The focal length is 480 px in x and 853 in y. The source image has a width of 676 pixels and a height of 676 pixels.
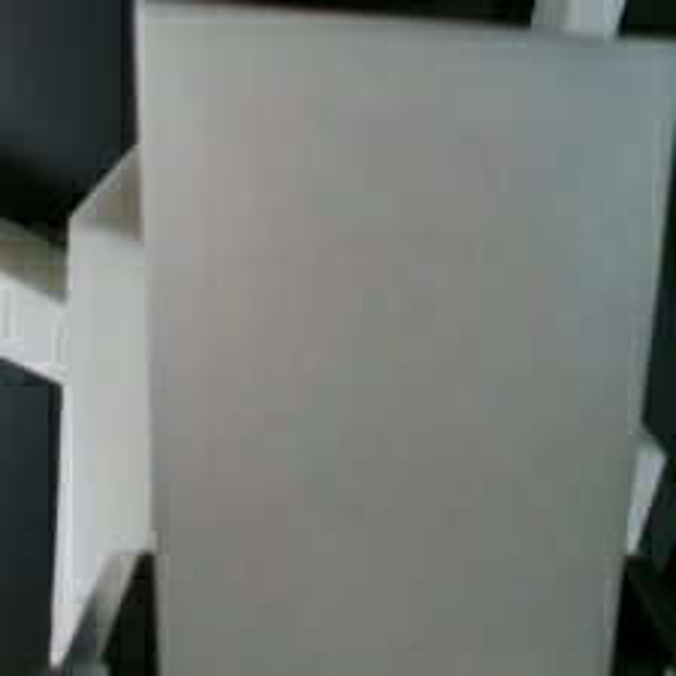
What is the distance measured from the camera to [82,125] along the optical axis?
0.671ft

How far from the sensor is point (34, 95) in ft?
0.657

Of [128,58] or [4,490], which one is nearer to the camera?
[128,58]

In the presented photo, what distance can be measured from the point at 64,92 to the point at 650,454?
0.219m

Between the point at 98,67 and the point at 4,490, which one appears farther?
the point at 4,490

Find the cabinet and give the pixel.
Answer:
(76,303)

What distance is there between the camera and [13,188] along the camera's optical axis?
0.678 feet

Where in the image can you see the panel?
(378,333)

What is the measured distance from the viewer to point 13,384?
223 millimetres

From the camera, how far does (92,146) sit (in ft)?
0.678

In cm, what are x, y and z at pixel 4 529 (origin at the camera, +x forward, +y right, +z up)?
(23.7, -16.9, -5.5)

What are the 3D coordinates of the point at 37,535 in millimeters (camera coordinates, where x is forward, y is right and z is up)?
(240, -153, -57)

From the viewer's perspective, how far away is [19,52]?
196 mm

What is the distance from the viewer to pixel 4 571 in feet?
0.793

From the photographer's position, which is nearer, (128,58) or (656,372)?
(128,58)

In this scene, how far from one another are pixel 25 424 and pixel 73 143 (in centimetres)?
8.2

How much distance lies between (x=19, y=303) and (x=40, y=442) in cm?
5.9

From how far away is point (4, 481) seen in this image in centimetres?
23.2

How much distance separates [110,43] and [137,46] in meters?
0.011
